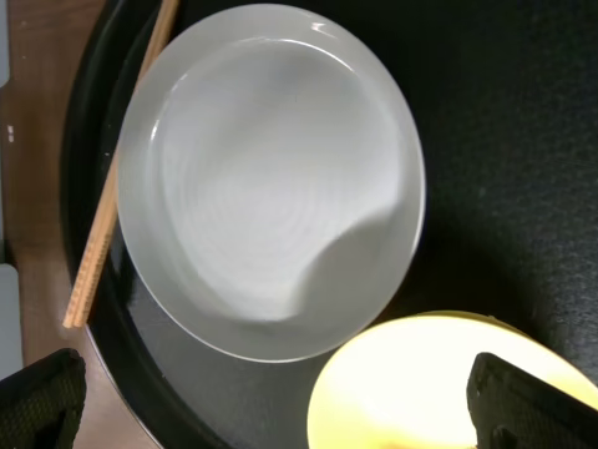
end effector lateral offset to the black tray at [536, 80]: 10.9 cm right.
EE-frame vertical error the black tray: 5.6 cm up.
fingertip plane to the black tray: 10.7 cm.
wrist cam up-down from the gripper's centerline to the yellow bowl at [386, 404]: 8.9 cm down.
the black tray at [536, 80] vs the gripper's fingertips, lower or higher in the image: Higher.
